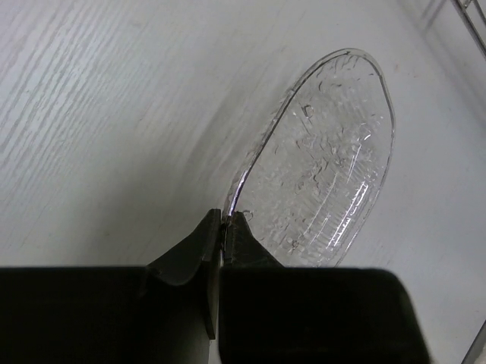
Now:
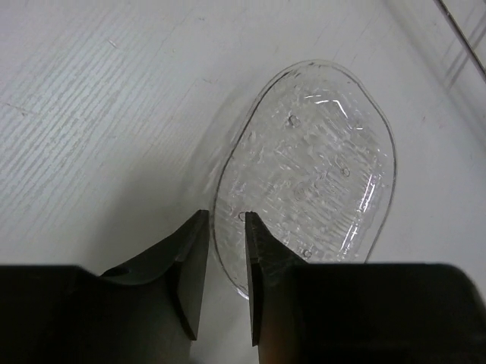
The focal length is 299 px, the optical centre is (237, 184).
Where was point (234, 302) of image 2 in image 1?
hidden
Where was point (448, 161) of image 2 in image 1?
[424, 114]
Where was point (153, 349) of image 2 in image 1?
on the gripper
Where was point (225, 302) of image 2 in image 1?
hidden
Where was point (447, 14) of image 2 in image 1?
out of view
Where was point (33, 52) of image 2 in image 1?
out of view
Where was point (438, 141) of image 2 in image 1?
[413, 91]
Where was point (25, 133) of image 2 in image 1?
out of view
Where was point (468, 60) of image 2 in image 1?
out of view
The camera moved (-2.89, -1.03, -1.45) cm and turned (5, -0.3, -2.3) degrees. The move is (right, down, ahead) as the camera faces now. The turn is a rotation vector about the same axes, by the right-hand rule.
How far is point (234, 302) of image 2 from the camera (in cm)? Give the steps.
Same point in image 1: hidden, so can't triangulate
Depth by eye: about 19.5 cm
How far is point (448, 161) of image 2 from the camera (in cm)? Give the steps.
Same point in image 1: (424, 114)
Lens distortion: small
With the camera's turn undone = (424, 114) rotated by (-5, 0.3, 2.3) degrees = (425, 148)
Disparity in x = 425 - 448 = -23 px
Pixels from centre = 425 - 237 = 188 px
Depth = (focal length * move right - pixels from centre * move ahead) / disparity = (299 * (-2.89) - 188 * (-1.45)) / (-23) = (-864.11 - (-272.6)) / (-23) = -591.51 / (-23) = 25.7 cm
